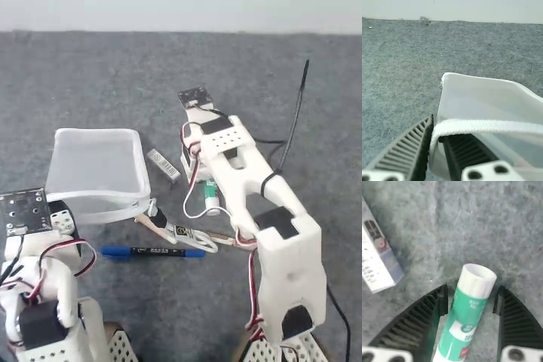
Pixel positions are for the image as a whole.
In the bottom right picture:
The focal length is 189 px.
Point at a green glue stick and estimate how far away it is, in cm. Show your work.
Location: (468, 321)
Edge pixels: (449, 311), (479, 320)
Apparent span = √((479 - 449)² + (320 - 311)²) = 31 px
Real span ≈ 2.0 cm
Depth = focal length × real span / apparent span = 189 × 2.0 / 31 = 12.2 cm
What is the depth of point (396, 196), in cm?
11.0
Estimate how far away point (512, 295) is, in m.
0.12
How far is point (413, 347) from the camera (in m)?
0.08
